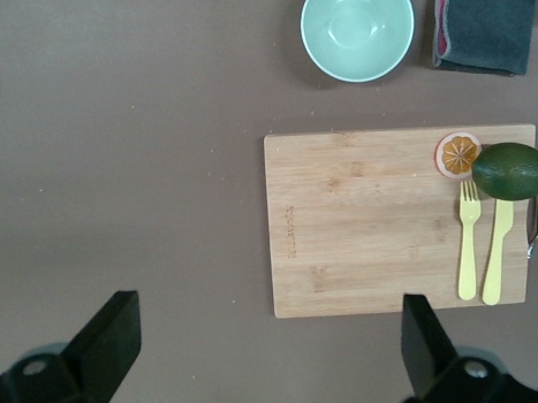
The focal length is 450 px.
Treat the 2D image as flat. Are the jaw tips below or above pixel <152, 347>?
The jaw tips appear above pixel <152, 347> in the 2D image.
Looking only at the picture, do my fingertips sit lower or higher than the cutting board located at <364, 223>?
In the picture, the fingertips appear lower than the cutting board located at <364, 223>.
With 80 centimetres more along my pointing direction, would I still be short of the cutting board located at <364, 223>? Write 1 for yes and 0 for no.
0
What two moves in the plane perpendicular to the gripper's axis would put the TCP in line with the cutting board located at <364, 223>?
Go 8.8 centimetres to the right and 8.6 centimetres down.
